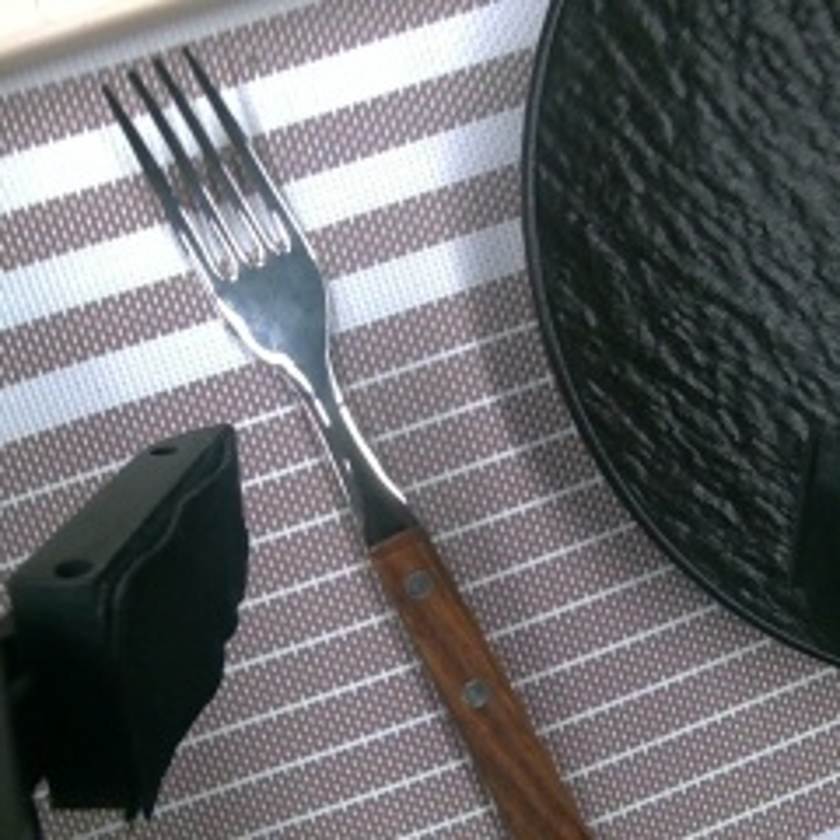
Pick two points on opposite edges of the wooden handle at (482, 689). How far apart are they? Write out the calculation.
Actual size ≈ 1.4 cm
Opposite edges: (449, 706), (505, 678)
Size in the image = √((505 - 449)² + (706 - 678)²) = 63 px
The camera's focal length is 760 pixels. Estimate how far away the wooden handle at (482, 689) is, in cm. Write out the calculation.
Distance from the camera = focal length · actual size / size in the image = 760 · 1.4 / 63 = 16.9 cm
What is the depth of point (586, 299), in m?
0.152
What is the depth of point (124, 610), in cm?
6.6
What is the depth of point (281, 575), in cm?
17.1
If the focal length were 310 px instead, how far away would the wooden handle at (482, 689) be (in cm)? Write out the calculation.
Distance from the camera = focal length · actual size / size in the image = 310 · 1.4 / 63 = 6.9 cm
